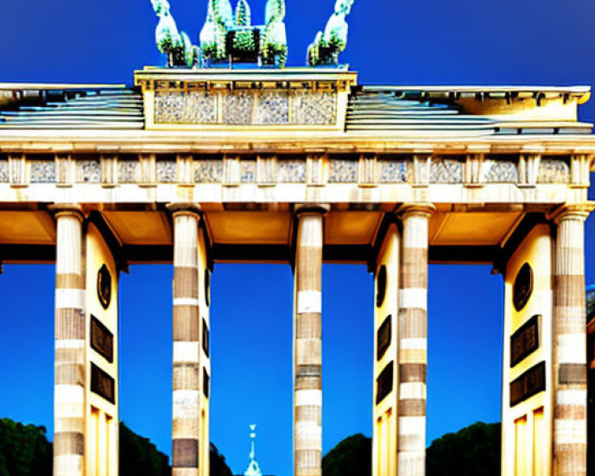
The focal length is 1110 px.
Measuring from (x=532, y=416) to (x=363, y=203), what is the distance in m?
12.4

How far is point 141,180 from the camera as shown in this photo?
45.6 m

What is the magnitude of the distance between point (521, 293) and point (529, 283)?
1665mm

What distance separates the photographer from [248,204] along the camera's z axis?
4595 cm

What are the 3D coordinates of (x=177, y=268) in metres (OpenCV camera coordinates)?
(-4.95, 1.25, 45.54)

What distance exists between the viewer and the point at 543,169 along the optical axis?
4587 centimetres

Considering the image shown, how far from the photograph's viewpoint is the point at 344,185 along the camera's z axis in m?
45.9

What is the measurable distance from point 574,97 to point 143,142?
61.5ft

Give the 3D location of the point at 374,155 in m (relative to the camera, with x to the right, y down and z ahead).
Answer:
(3.16, -3.41, 45.81)

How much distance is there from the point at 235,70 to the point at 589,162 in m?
15.2

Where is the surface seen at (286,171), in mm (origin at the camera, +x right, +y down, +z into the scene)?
(-467, -2754, 45935)

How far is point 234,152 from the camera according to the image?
45637 millimetres

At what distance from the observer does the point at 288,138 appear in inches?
1798

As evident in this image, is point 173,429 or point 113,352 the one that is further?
point 113,352

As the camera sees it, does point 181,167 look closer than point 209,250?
Yes

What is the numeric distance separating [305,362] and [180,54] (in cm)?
1512

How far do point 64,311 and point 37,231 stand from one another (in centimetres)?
818

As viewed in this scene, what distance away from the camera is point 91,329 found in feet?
154

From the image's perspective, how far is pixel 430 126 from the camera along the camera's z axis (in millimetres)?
46869

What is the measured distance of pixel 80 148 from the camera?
148 feet
